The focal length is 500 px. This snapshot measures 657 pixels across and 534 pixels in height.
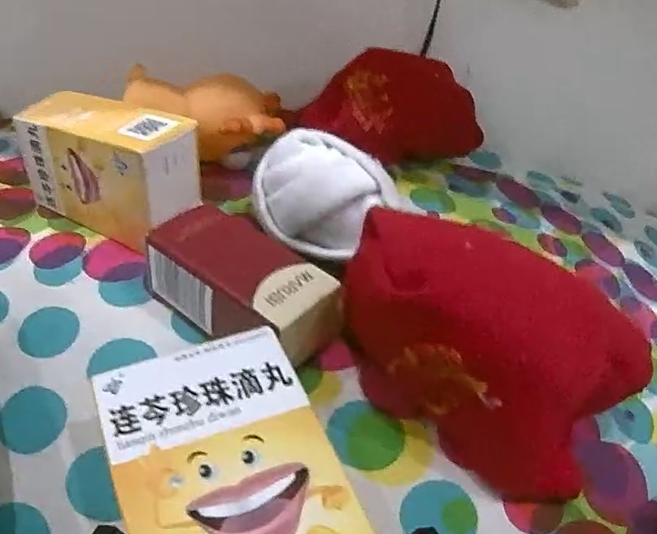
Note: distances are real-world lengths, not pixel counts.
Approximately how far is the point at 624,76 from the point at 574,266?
0.471 feet

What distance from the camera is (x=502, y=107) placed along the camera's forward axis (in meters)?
0.290

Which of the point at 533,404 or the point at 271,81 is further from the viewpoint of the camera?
the point at 271,81

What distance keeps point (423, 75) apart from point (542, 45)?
0.088m

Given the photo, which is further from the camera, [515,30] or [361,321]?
[515,30]

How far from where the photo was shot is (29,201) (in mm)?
213

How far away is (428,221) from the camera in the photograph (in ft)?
0.479

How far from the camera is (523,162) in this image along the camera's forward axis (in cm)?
31.0

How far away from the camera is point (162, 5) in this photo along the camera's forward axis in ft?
0.841

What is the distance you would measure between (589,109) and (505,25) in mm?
76

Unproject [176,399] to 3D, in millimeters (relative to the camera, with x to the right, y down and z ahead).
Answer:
(-36, 30, 110)

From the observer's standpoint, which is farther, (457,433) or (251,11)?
(251,11)

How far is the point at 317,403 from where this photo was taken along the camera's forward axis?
0.492ft

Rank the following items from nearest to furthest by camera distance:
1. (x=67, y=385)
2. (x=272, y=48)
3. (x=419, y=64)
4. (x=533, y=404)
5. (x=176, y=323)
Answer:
(x=533, y=404), (x=67, y=385), (x=176, y=323), (x=419, y=64), (x=272, y=48)

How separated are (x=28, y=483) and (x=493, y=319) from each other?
0.440ft

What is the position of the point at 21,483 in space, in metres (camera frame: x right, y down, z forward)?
(-0.088, 0.058, 0.113)

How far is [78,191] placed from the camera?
0.187 meters

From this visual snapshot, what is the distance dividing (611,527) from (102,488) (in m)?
0.162

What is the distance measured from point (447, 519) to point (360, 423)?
0.040 meters

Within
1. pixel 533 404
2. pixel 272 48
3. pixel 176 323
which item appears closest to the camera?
pixel 533 404

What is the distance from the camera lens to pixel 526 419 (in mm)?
119

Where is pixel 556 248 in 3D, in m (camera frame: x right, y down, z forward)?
(0.118, -0.016, 0.242)

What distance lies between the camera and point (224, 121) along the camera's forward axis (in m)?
0.221
